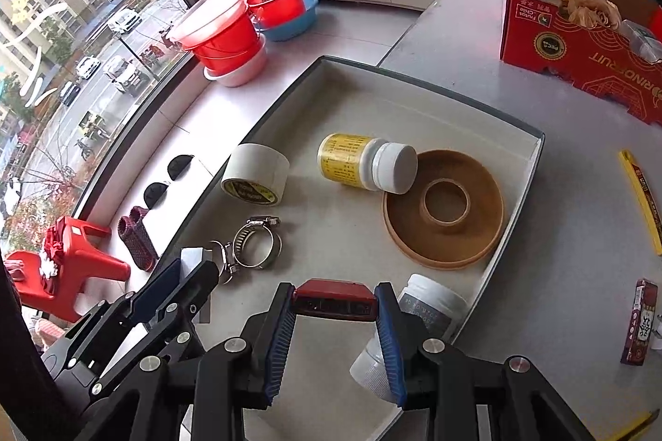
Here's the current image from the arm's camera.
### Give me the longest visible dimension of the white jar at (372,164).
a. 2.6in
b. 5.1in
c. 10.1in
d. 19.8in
a.

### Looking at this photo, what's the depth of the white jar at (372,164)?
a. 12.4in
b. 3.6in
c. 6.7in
c.

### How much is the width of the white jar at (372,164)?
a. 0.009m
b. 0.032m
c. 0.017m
b.

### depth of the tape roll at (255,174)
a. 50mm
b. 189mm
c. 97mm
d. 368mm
b.

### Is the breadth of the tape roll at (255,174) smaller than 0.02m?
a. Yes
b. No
b.

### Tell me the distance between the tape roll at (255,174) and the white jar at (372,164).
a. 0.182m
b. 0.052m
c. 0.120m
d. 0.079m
d.

